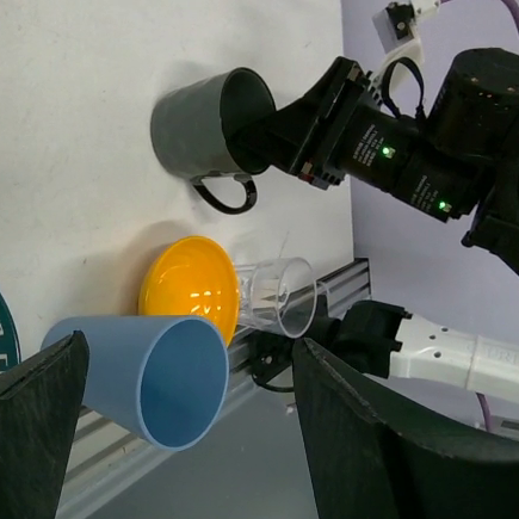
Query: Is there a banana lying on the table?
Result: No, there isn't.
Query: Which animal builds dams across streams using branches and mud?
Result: The beaver.
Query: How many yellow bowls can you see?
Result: There is one yellow bowl.
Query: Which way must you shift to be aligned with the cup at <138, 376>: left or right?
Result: Left
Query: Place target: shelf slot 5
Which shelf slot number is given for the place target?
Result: The place target is shelf slot 5.
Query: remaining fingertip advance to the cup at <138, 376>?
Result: 2.0in
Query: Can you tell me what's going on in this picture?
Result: Robot arms are working around a white table that holds a gray mug, a yellow bowl, a clear cup and a blue cup.
